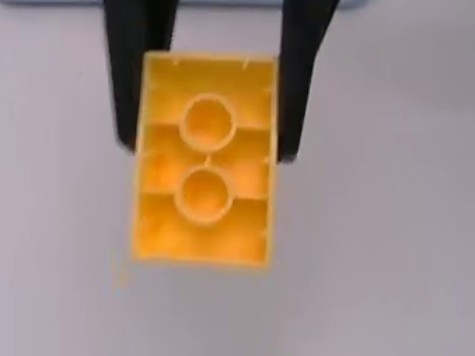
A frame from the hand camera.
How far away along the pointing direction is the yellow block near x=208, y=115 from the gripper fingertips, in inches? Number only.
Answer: 1.8
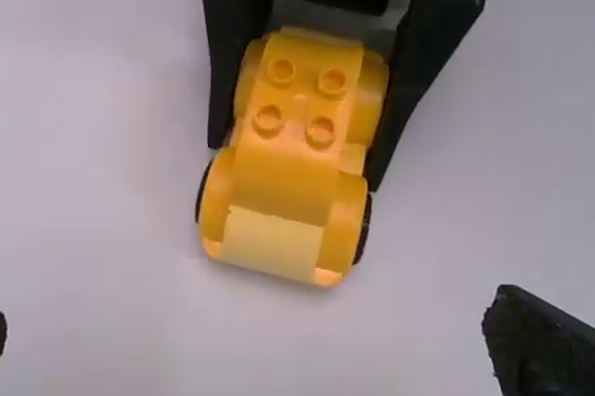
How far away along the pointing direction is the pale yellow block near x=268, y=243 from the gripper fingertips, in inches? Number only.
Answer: 2.8
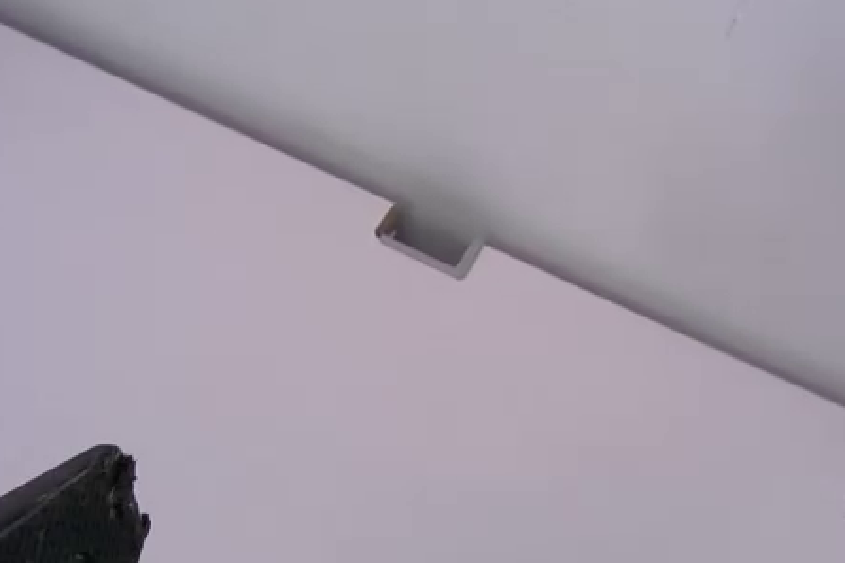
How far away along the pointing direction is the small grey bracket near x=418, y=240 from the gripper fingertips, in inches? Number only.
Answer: 14.9
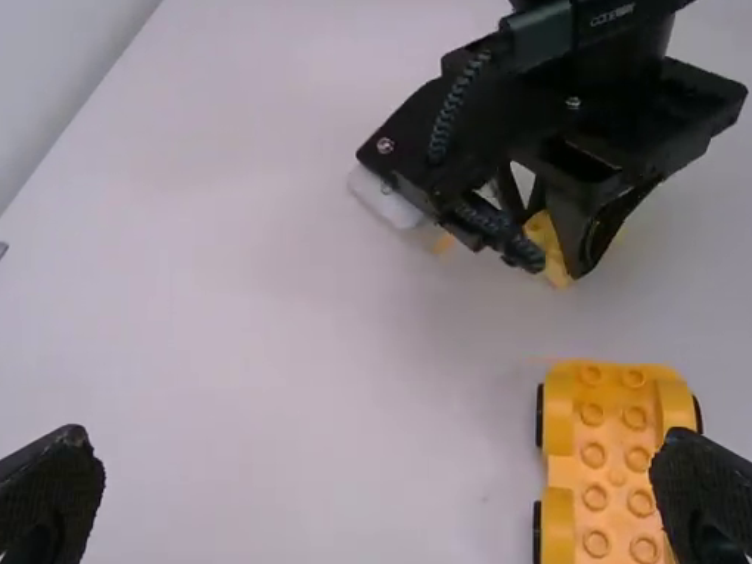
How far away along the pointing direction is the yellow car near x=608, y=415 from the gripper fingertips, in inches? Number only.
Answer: 4.3
